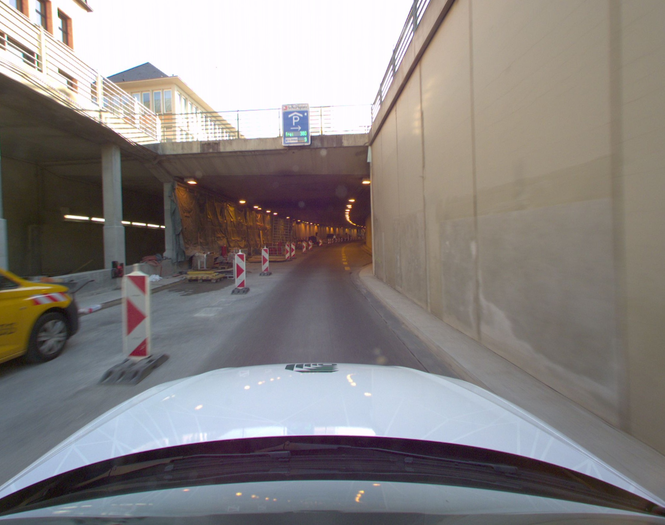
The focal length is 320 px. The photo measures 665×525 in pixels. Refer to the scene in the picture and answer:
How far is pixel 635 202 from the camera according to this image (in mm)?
2309

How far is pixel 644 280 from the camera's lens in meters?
2.30

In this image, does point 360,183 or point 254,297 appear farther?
point 360,183

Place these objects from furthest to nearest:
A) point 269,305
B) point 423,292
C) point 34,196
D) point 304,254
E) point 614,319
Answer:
point 304,254
point 34,196
point 269,305
point 423,292
point 614,319

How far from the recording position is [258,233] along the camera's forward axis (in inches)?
1220

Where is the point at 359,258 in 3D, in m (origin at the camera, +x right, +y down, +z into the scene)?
(1.83, -0.29, 23.26)

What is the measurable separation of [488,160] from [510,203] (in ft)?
2.40

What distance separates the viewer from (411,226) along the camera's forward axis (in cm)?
726

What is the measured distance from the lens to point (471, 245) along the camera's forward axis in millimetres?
4606

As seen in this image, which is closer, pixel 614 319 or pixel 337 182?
pixel 614 319

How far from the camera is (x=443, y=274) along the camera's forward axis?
18.5 feet

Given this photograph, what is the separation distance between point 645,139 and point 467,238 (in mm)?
2563

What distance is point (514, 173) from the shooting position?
354 cm

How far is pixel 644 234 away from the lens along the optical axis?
228 centimetres

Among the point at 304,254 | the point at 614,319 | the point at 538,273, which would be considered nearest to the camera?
the point at 614,319

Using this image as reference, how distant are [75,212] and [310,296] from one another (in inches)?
507

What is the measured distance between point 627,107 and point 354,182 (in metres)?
14.4

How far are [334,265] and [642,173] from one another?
16.2m

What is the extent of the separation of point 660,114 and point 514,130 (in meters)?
1.48

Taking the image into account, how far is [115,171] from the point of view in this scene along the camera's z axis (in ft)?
32.3

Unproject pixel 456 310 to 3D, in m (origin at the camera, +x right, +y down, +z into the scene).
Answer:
(1.92, 0.73, 5.24)

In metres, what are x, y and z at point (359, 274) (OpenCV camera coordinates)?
(1.03, 0.48, 13.05)

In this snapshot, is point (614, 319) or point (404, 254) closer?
point (614, 319)
